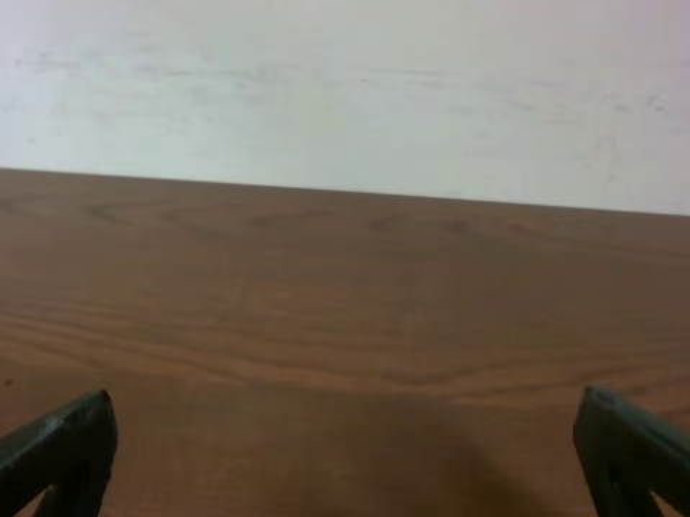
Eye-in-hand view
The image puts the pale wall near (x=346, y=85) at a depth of 0.535 m.
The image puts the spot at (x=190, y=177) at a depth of 0.612 m.
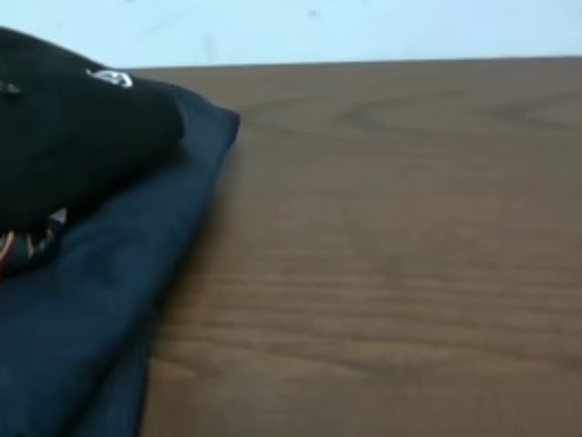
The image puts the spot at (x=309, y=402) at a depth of 0.310 m.
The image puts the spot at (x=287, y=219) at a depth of 0.417 m.
